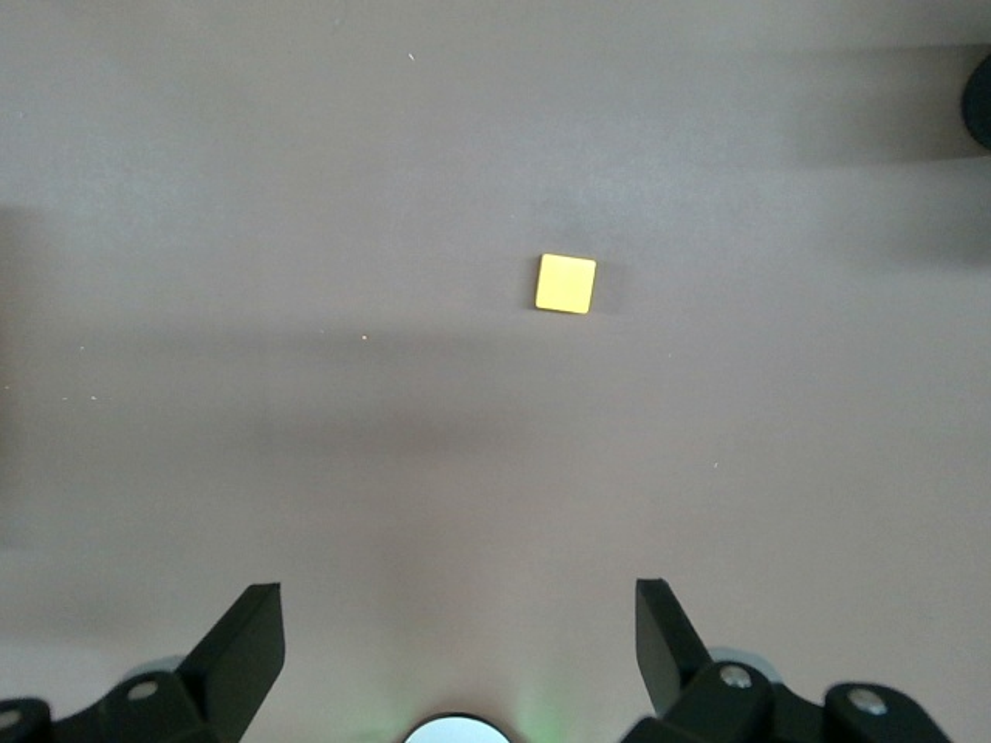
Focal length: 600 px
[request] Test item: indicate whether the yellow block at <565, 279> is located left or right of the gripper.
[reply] Right.
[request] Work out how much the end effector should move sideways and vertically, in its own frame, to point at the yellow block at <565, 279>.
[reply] 0.077 metres to the right; 0.101 metres up.
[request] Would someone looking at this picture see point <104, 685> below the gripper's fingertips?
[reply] Yes.
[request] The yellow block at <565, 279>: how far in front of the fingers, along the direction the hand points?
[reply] 0.411 metres.
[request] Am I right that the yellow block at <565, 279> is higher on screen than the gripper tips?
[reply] Yes.
